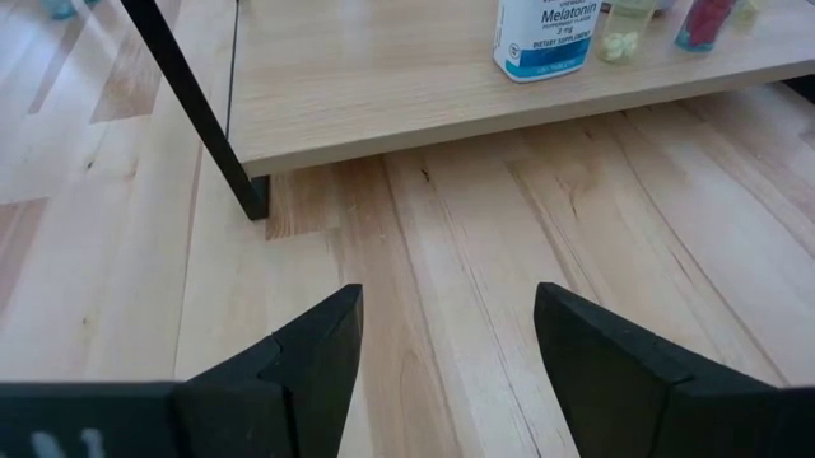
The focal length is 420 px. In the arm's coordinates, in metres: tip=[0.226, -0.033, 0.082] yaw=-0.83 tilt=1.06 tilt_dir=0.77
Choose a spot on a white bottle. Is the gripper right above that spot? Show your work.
White bottle: at (544, 29)
Going straight down, the gripper lands at: (454, 412)
Error right in the picture ≈ 0.056 m
Error up in the picture ≈ 0.165 m
Picture right, in the arm's axes = (cos(yaw), sin(yaw)) = (cos(-0.83), sin(-0.83)) = (0.675, -0.738)
Picture up, in the arm's axes = (-sin(yaw), cos(yaw)) = (0.738, 0.675)
Move = error right × picture right + error up × picture up = 0.056 × (0.675, -0.738) + 0.165 × (0.738, 0.675) = (0.160, 0.070) m
Target = tip + move = (0.226, -0.033) + (0.160, 0.070) = (0.386, 0.037) m
Length of the move = √(0.160² + 0.070²) = 0.175 m
Lined up (within 0.02 m)? 0.175 ≥ 0.02, so no
